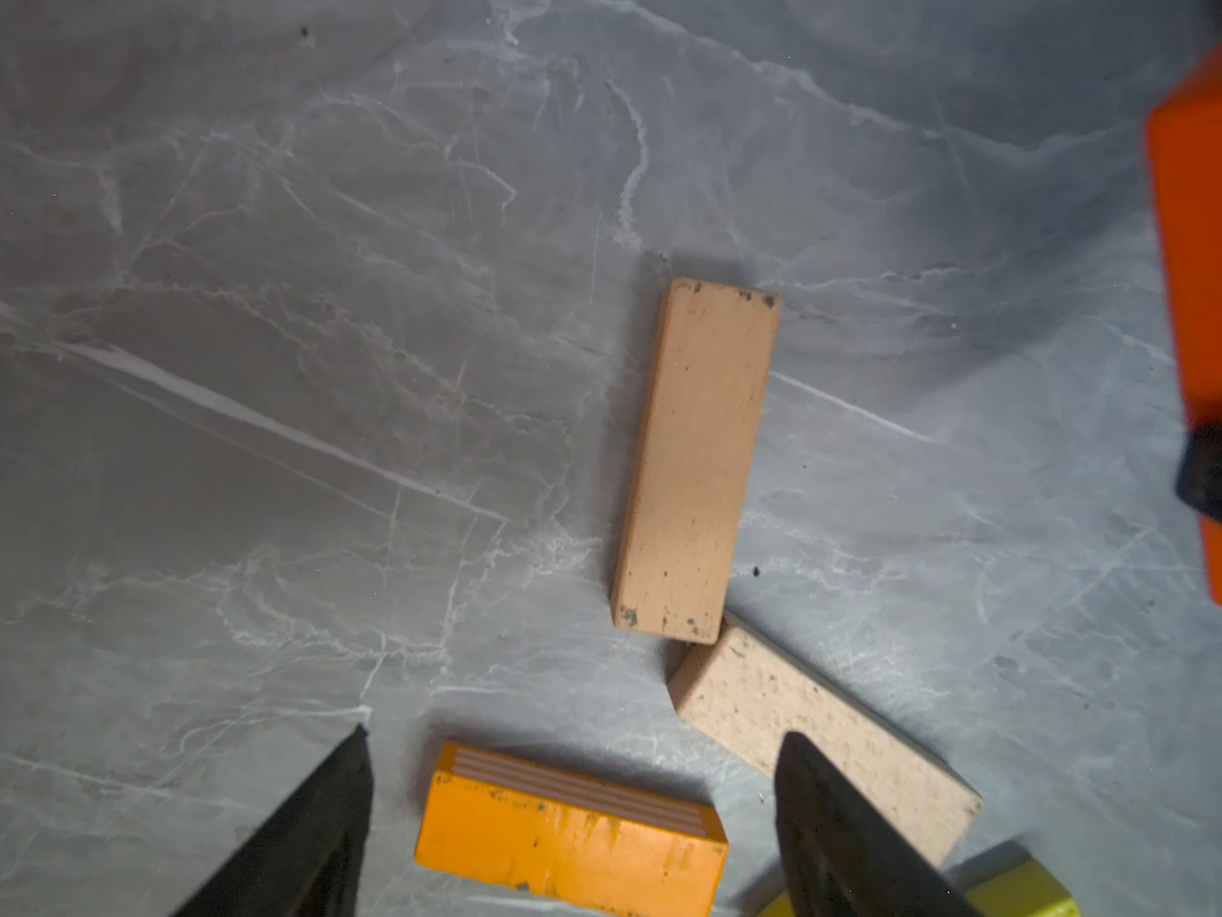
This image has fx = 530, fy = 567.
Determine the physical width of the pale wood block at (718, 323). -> approximately 3.0 cm
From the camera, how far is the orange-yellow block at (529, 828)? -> approximately 14.8 cm
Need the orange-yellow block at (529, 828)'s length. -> approximately 8.5 cm
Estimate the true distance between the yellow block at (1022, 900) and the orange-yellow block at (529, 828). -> approximately 14.7 cm
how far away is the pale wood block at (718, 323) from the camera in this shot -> approximately 13.5 cm
